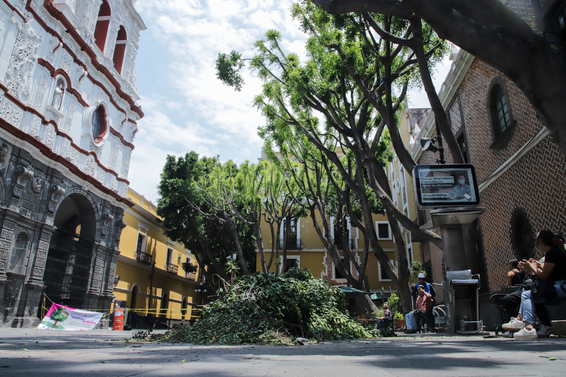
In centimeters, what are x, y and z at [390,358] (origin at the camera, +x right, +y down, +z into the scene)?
(93, 147, 313)

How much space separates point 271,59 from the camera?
13.0m

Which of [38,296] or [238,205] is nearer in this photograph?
[38,296]

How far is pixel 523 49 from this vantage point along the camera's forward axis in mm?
4570

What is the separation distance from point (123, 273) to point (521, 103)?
22.3m

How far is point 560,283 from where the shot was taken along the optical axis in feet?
16.1

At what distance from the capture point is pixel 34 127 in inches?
545

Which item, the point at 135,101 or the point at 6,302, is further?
the point at 135,101

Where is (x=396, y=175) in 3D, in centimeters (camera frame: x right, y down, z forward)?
(842, -93, 2678)

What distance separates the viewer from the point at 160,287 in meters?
28.3

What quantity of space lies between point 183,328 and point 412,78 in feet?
31.6

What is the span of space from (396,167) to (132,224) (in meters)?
19.1

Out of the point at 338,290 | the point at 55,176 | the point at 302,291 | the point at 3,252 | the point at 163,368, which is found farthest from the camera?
the point at 55,176

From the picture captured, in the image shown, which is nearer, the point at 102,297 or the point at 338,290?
the point at 338,290

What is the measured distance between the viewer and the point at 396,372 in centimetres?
233

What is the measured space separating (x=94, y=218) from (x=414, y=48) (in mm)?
16297

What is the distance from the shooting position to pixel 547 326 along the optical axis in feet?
17.5

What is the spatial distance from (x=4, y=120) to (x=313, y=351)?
13.2m

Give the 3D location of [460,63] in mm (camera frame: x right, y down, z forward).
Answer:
(6093, -4282, 12453)

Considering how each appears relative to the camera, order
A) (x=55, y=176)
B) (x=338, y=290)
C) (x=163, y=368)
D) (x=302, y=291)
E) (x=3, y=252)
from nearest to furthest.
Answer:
1. (x=163, y=368)
2. (x=302, y=291)
3. (x=338, y=290)
4. (x=3, y=252)
5. (x=55, y=176)

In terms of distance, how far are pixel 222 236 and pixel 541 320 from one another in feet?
66.3

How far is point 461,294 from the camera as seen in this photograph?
7184 mm

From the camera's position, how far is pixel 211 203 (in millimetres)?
19766
